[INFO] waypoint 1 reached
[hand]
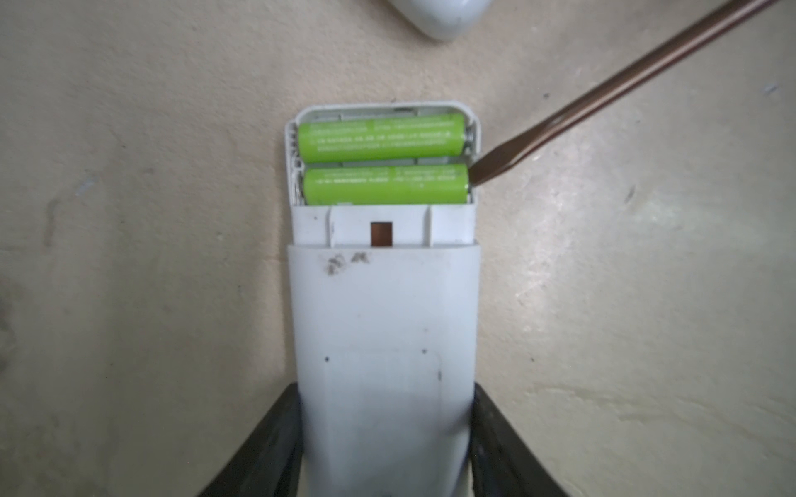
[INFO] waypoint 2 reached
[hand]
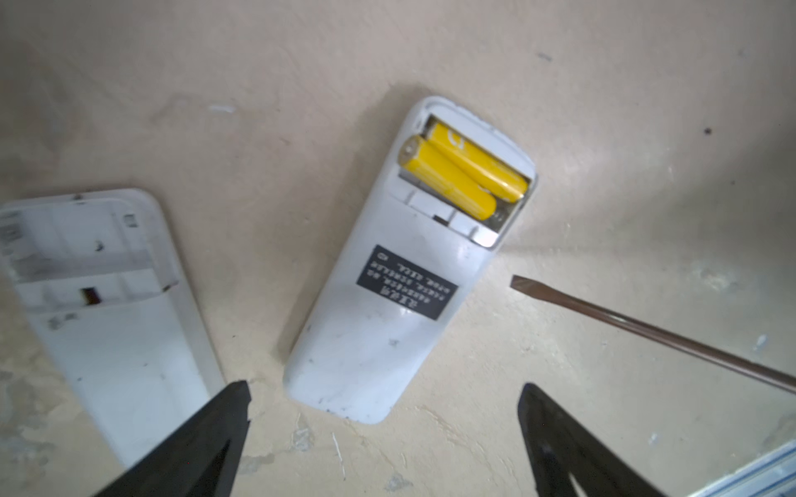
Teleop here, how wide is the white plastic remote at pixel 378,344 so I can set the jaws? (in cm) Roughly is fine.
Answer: 5cm wide.
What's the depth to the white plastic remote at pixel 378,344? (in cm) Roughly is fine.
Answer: 12cm.
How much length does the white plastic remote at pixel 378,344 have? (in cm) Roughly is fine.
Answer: Around 13cm long.
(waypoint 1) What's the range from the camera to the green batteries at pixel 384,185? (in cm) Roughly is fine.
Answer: The camera is 7cm from the green batteries at pixel 384,185.
